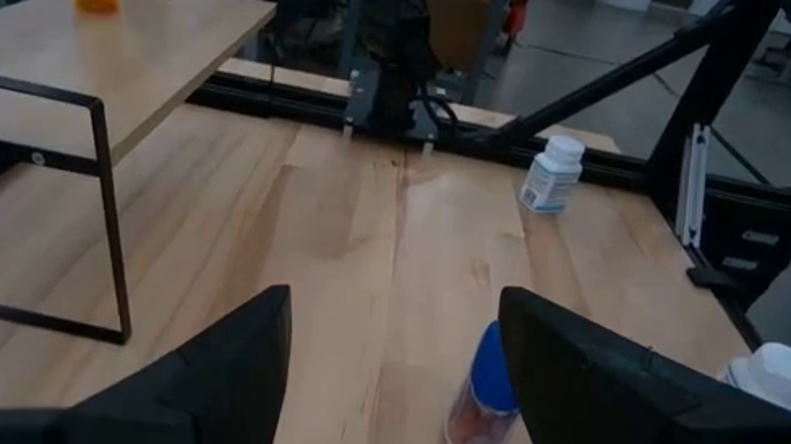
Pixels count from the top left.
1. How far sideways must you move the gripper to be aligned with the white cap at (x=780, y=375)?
Right: 26.1 cm
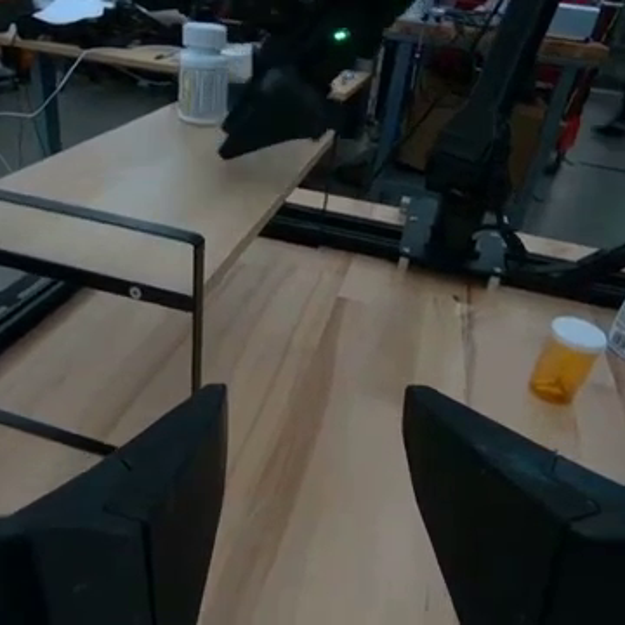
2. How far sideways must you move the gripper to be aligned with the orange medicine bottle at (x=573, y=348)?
Right: 23.4 cm
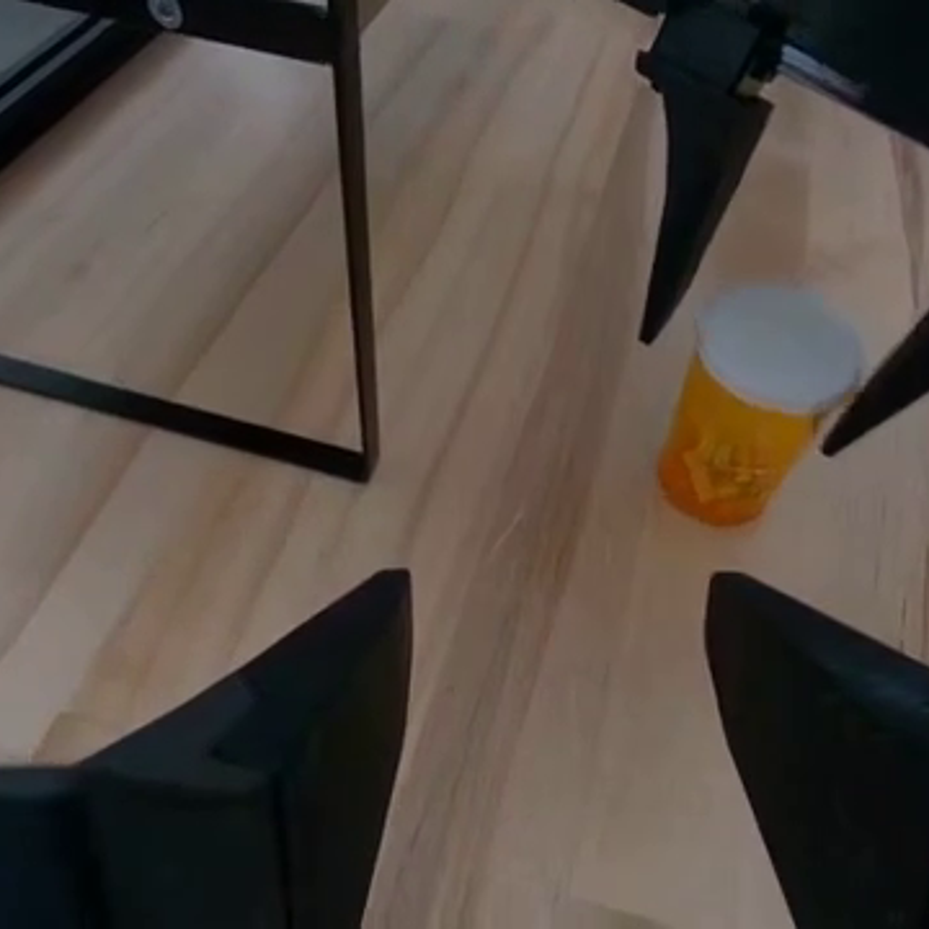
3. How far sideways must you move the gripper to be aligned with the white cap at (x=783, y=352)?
Right: 6.7 cm
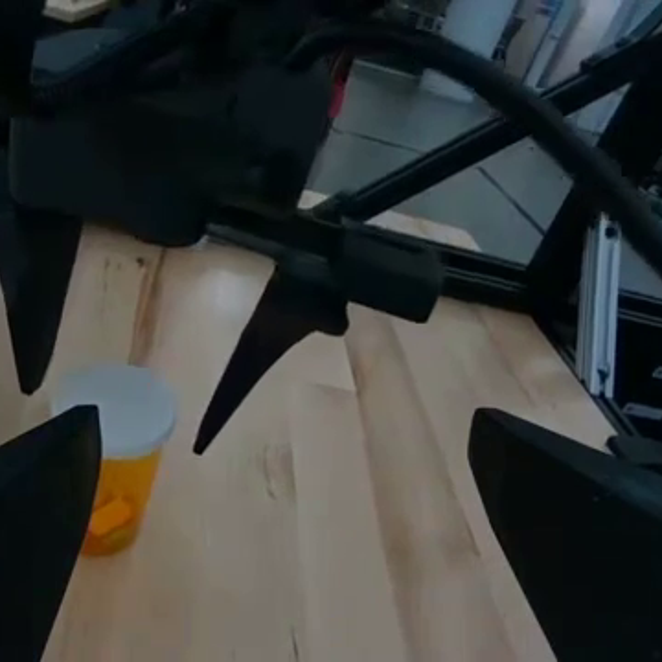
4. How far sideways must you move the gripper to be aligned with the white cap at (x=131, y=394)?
Left: 5.2 cm
